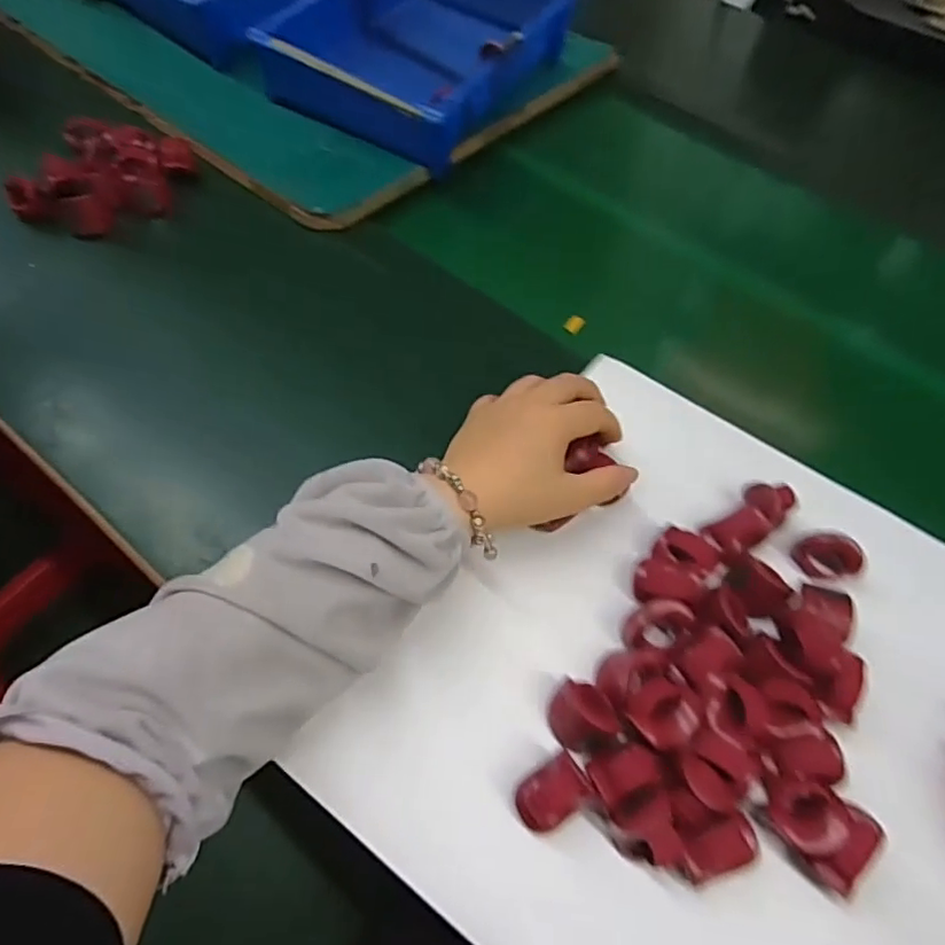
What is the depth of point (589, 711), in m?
0.342
